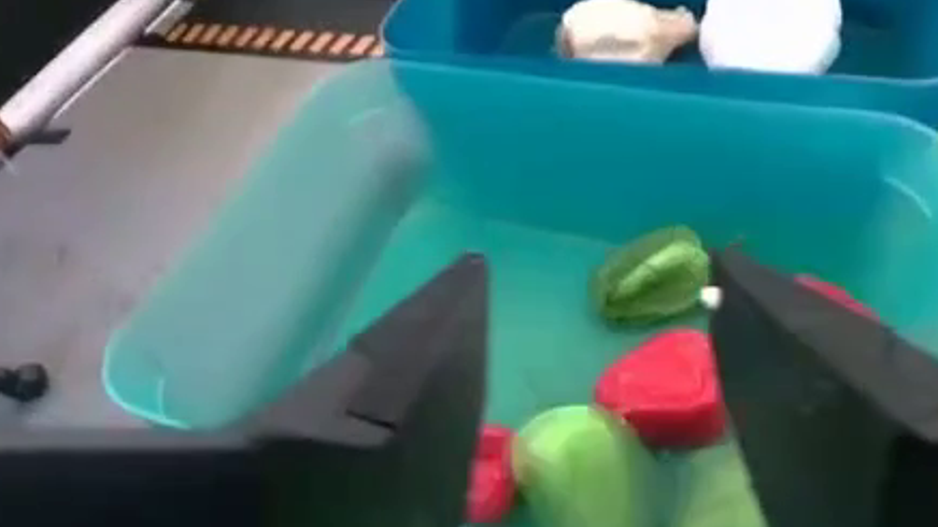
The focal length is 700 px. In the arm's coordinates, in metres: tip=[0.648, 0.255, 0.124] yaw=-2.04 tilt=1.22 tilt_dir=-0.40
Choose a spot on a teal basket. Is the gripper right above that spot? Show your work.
Teal basket: at (295, 300)
Where the gripper would land: (623, 520)
Error right in the picture ≈ -0.094 m
Error up in the picture ≈ 0.067 m
Picture right, in the arm's axes = (cos(yaw), sin(yaw)) = (cos(-2.04), sin(-2.04)) = (-0.452, -0.892)
Picture up, in the arm's axes = (-sin(yaw), cos(yaw)) = (0.892, -0.452)
Move = error right · picture right + error up · picture up = -0.094 · (-0.452, -0.892) + 0.067 · (0.892, -0.452) = (0.102, 0.054) m
New position = tip + move = (0.648, 0.255) + (0.102, 0.054) = (0.750, 0.309) m
Length of the move = √(0.102² + 0.054²) = 0.115 m
Lined up (within 0.02 m)? 0.115 ≥ 0.02, so no
